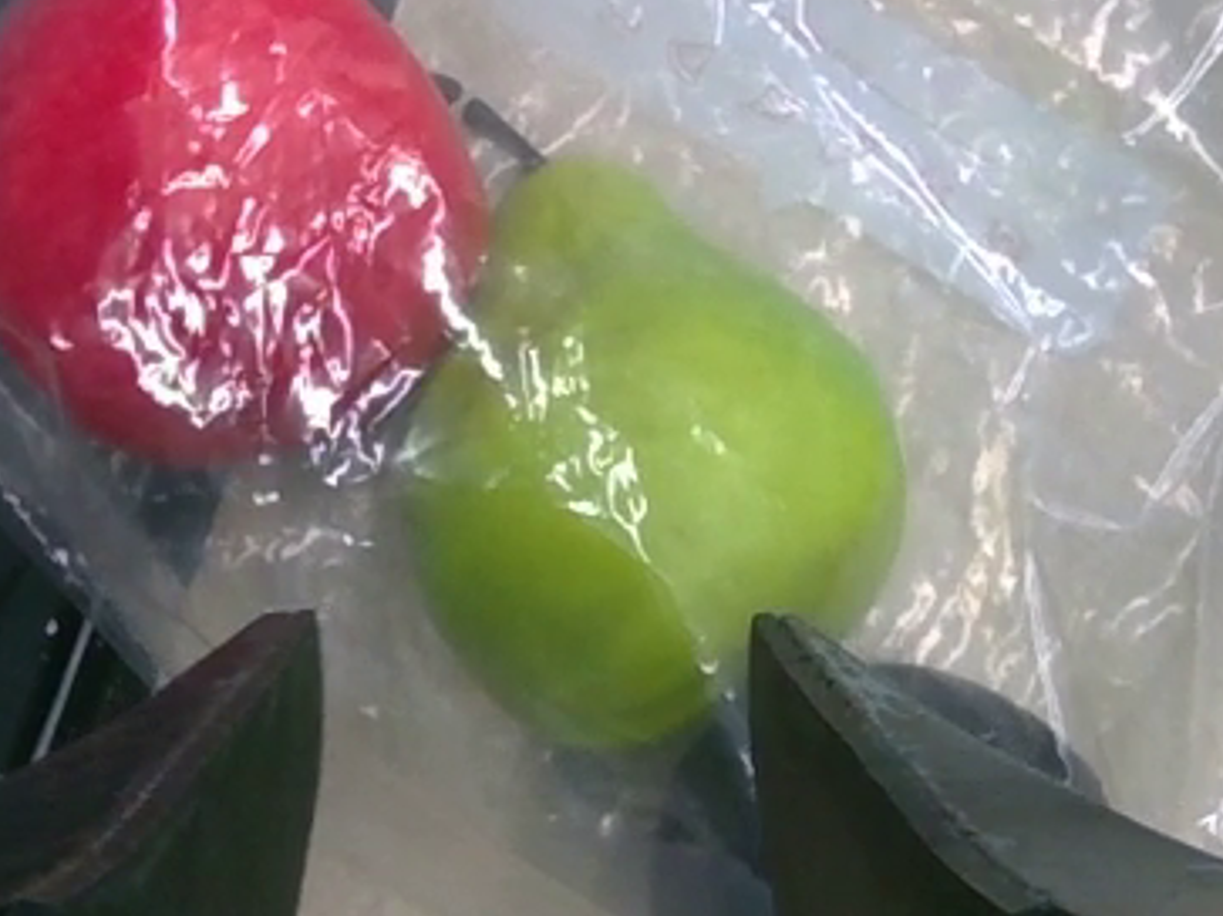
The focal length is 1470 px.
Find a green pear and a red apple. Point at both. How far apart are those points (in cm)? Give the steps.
Green pear: pixel (651, 459), depth ≈ 18.6 cm
Red apple: pixel (207, 186), depth ≈ 17.8 cm
Offset across the image ≈ 6.4 cm
Depth offset = 18.6 - 17.8 = 0.8 cm
Distance = √(offset across the image² + depth offset²) = √(6.4² + 0.8²) = 6.4 cm
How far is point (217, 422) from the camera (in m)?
0.183
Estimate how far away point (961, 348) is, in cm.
25.6
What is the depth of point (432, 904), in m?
0.236
